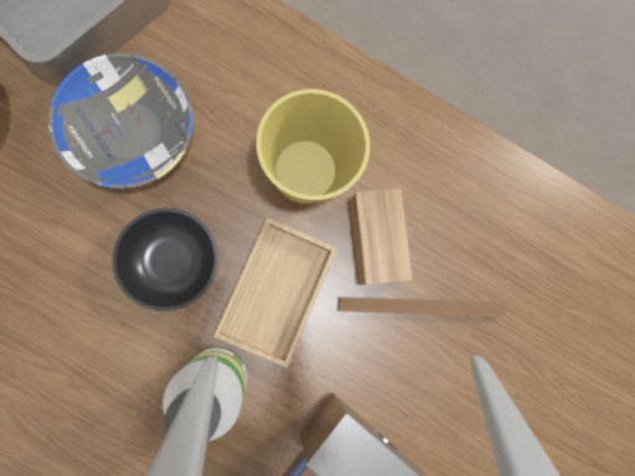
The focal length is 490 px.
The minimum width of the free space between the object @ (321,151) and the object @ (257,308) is 23 millimeters.
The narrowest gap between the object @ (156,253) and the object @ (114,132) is 21 millimeters.
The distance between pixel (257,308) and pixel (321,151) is 150 millimeters.
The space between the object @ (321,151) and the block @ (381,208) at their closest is 13 millimeters.
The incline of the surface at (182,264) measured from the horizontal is 0°.
